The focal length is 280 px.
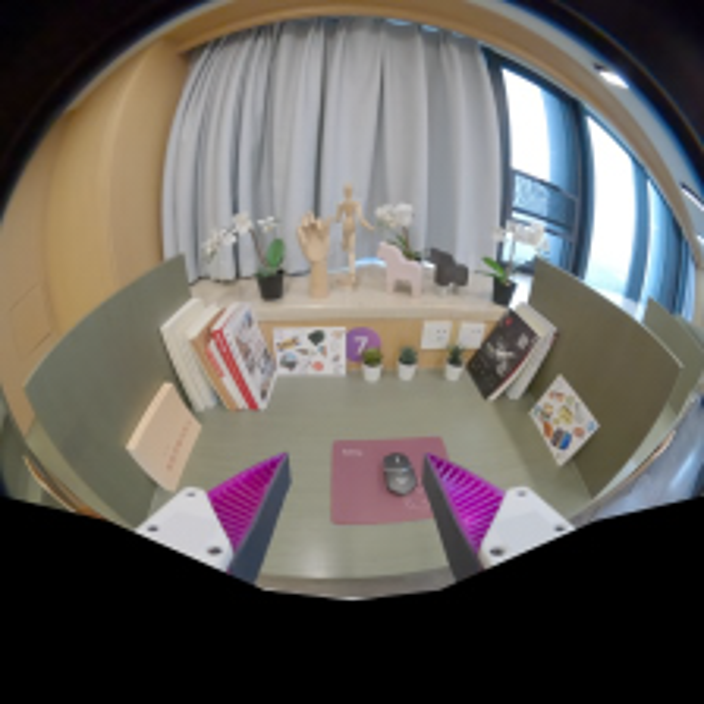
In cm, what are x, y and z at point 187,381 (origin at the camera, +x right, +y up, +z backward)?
(-43.6, -8.1, -62.8)

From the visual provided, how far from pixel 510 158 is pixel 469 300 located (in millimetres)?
859

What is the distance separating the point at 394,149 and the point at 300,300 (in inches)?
28.09

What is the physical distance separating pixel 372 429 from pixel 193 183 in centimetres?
110.3

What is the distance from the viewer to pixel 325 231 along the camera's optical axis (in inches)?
27.62

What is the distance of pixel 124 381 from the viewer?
0.402m

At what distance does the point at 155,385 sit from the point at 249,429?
0.871 ft

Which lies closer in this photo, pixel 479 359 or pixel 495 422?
pixel 495 422

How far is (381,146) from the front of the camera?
860 millimetres

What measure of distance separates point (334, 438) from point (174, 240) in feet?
3.189

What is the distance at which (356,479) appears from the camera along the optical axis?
0.531 meters

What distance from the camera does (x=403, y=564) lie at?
36.7 cm

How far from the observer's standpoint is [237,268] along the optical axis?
0.971m

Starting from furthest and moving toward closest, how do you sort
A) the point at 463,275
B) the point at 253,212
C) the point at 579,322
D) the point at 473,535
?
the point at 253,212 → the point at 463,275 → the point at 579,322 → the point at 473,535

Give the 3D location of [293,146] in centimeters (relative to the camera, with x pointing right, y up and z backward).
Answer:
(-20.8, 72.8, -75.7)

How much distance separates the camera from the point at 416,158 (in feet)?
2.711

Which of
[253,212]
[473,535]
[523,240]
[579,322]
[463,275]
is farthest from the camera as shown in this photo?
[253,212]

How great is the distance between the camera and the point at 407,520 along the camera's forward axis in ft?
1.465

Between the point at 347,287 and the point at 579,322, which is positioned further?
the point at 347,287

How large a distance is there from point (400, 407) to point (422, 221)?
693 millimetres

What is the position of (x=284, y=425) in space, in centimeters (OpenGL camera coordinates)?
(-17.1, -18.8, -66.1)

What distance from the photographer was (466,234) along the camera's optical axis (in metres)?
0.995

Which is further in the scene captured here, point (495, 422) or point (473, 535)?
point (495, 422)
